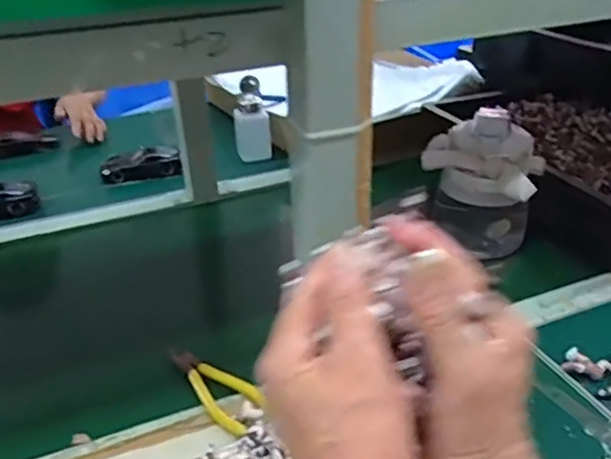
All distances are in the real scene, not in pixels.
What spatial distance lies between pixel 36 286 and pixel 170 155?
0.297m

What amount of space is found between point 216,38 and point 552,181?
49.2 centimetres

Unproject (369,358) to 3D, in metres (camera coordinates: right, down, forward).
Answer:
(0.029, 0.057, 0.271)

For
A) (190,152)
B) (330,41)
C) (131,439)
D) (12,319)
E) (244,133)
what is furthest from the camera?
(244,133)

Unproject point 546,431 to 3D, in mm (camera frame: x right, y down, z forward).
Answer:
(210, 175, 533)

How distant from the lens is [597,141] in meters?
0.914

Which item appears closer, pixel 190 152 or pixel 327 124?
pixel 327 124

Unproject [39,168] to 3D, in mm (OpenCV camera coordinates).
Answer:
(-471, -108, 1085)

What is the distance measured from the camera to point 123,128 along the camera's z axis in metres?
1.171

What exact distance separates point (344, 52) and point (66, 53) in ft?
0.601

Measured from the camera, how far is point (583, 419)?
21.67 inches

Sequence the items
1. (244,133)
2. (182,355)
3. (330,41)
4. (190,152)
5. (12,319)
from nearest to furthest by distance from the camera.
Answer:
(330,41) → (182,355) → (12,319) → (190,152) → (244,133)

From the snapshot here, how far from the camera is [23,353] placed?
2.754ft

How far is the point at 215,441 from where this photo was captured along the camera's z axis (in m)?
0.519

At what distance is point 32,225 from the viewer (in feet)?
2.860

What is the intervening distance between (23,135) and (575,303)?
0.950m

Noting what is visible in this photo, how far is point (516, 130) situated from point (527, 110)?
0.777ft

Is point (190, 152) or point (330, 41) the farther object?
point (190, 152)

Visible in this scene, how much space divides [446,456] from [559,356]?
381 millimetres

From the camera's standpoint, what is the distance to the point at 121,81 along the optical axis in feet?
1.341

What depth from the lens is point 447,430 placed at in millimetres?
284

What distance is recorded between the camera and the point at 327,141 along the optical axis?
1.473 feet

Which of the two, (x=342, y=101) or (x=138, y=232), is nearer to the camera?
(x=342, y=101)
